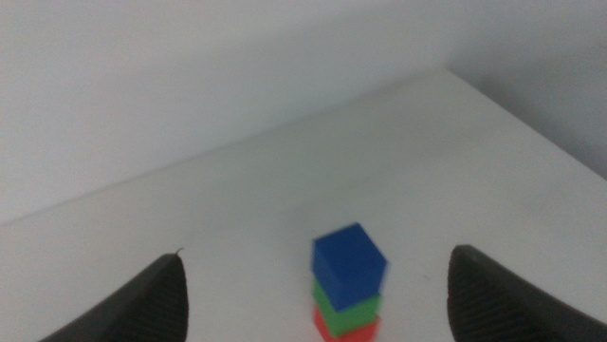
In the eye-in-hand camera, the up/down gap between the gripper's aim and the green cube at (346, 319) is 216 mm down.
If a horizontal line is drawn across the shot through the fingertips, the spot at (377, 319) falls below it.
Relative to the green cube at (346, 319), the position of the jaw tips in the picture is higher.
